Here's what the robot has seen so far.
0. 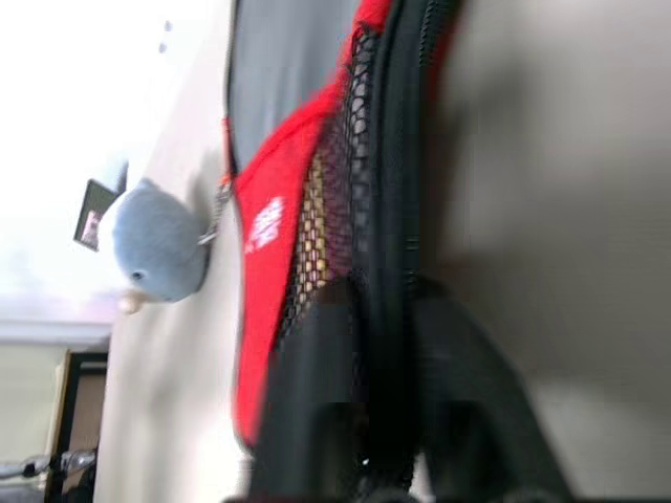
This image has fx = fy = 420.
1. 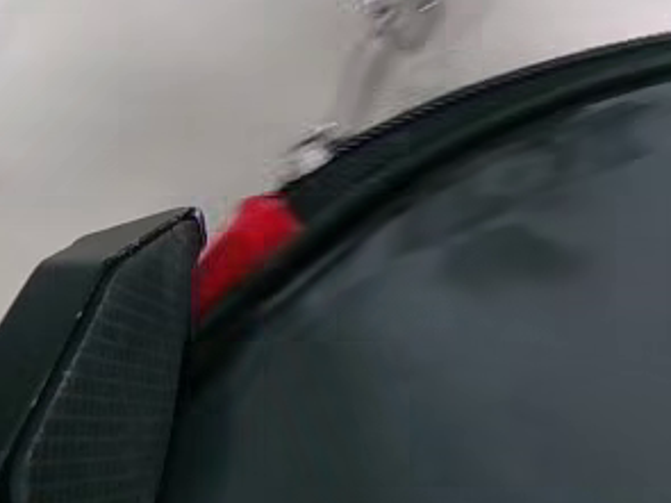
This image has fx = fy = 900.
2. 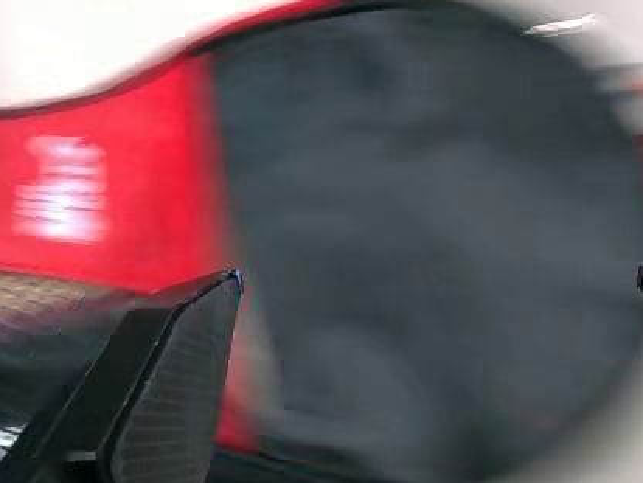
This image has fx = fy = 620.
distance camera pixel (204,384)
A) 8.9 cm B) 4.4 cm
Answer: A
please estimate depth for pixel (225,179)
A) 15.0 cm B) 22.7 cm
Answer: B
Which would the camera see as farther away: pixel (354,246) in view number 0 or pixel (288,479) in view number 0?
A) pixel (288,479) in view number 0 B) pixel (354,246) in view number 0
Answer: B
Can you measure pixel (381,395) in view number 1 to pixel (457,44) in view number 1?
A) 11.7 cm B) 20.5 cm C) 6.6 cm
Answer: C
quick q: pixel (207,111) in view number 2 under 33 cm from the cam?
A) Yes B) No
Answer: A
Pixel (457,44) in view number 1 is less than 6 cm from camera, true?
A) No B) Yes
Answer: A
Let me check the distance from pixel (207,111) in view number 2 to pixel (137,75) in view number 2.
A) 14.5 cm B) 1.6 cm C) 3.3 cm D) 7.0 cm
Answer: C
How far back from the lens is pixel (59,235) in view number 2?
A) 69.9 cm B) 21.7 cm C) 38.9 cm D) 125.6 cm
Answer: B
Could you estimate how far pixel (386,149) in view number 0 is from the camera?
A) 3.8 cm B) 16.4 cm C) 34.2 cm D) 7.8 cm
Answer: D
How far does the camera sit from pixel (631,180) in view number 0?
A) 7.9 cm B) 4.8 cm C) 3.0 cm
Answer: A
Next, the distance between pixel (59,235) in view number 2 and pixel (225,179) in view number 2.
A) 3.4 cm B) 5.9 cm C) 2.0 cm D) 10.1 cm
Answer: B
